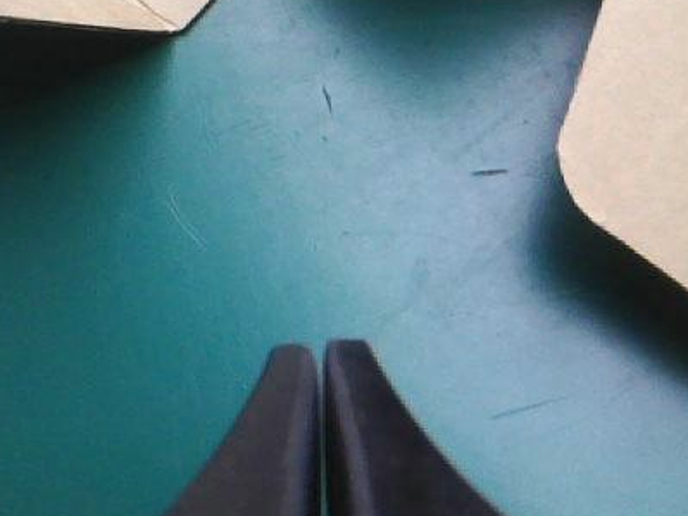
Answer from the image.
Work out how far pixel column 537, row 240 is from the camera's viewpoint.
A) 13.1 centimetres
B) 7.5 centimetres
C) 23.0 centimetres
C
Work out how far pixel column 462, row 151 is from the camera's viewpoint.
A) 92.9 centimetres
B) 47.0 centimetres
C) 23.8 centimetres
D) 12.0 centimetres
C
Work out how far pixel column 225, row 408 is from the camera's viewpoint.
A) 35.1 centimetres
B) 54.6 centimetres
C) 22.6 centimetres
C
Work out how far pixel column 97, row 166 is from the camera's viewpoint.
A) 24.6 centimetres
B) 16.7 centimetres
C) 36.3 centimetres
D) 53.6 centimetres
A
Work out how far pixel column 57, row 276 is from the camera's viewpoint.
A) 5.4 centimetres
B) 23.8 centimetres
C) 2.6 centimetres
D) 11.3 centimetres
B
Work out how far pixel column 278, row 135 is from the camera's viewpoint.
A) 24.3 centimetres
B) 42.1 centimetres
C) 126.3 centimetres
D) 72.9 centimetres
A
